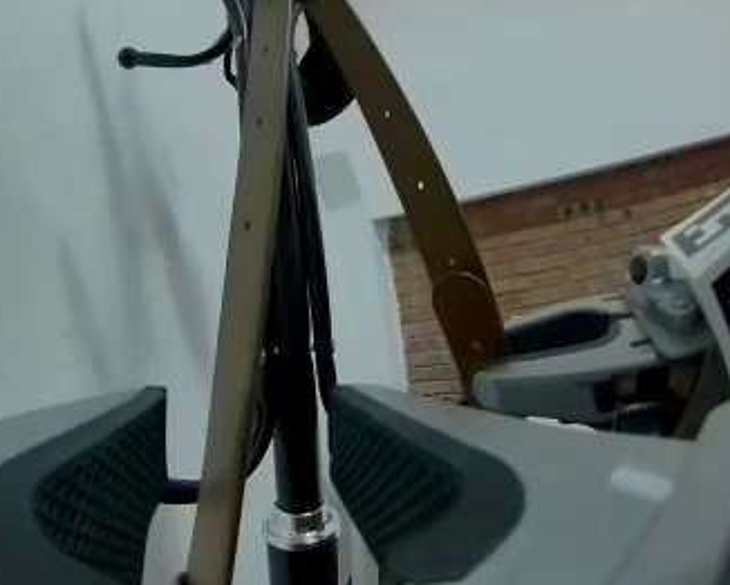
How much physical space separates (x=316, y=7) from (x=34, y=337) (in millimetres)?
390

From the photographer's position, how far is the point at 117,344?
0.347 metres

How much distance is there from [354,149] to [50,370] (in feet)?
4.144

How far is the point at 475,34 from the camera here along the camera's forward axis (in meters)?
1.291

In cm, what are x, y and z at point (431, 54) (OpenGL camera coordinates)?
(35.1, 100.3, -130.2)

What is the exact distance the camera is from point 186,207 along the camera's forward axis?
50.1cm

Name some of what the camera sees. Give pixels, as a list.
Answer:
- strap [249, 220]

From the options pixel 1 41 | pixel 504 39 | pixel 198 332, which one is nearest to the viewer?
pixel 1 41

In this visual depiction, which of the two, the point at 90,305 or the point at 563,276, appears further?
the point at 563,276

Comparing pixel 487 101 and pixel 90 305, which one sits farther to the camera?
pixel 487 101

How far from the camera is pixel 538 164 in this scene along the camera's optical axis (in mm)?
1291

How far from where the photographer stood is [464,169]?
4.256 feet

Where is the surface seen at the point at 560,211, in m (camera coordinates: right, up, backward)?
(0.803, 0.291, -1.347)

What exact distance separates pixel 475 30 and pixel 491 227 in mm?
886

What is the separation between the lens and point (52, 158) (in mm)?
255

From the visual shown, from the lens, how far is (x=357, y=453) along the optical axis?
0.288 ft

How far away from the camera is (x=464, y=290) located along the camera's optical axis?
8.10 inches

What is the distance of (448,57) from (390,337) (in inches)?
46.98
